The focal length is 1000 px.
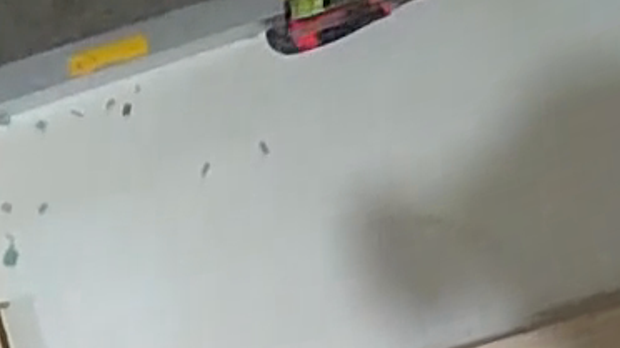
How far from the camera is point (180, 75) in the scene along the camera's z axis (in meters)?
1.066

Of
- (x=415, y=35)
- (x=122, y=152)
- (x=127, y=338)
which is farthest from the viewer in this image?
(x=415, y=35)

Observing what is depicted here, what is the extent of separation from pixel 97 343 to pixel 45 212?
15.2 cm

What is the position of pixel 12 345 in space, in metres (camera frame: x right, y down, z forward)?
(-0.266, 0.154, 0.874)

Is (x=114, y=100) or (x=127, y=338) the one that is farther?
(x=114, y=100)

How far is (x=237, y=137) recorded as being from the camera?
1053 millimetres

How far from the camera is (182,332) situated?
94.0 centimetres

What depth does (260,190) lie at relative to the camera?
103.4cm

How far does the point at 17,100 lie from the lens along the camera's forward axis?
102.4cm

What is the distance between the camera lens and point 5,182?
98.4cm

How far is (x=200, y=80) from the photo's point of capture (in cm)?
106.7

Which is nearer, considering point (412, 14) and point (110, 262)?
point (110, 262)

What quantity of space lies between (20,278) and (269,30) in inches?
15.44

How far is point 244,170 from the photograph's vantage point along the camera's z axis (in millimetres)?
1039

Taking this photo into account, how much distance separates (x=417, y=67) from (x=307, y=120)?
147mm

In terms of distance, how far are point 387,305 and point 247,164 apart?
20.6cm

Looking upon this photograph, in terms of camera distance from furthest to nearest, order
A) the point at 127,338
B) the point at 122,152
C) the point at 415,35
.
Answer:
the point at 415,35 → the point at 122,152 → the point at 127,338

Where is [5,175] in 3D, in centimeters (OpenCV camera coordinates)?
(-30.9, 0.2, 98.9)

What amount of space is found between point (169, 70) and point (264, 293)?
267 mm

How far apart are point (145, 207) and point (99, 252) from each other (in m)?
0.069

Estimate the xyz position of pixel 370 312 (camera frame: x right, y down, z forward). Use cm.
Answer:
(5.7, 13.2, 97.0)

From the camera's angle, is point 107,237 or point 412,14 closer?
point 107,237

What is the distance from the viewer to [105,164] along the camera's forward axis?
1.008 m
